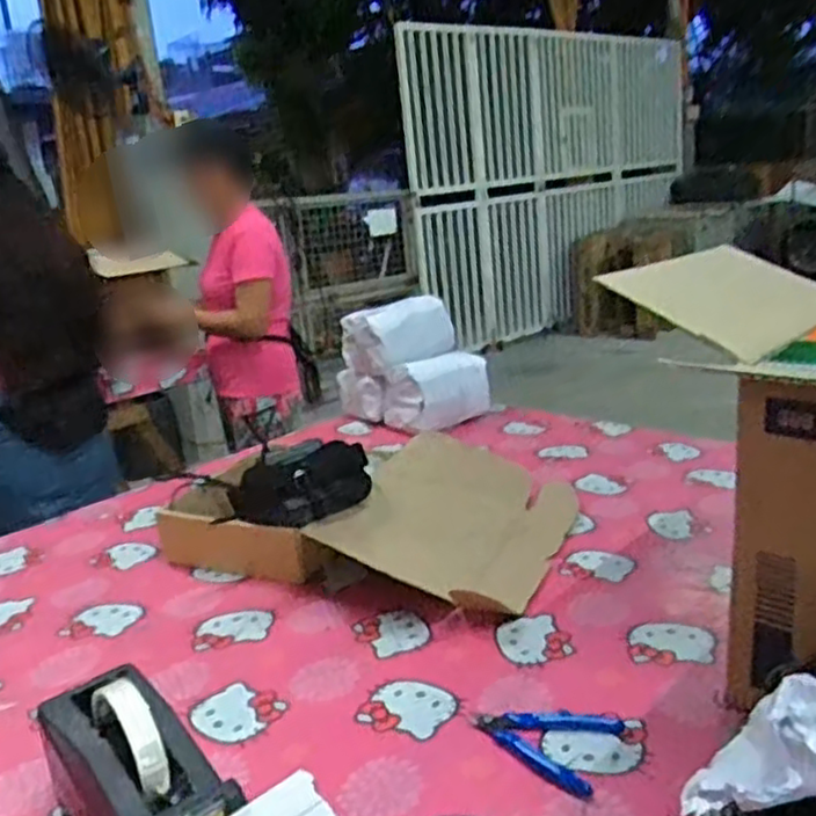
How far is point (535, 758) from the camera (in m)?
0.659
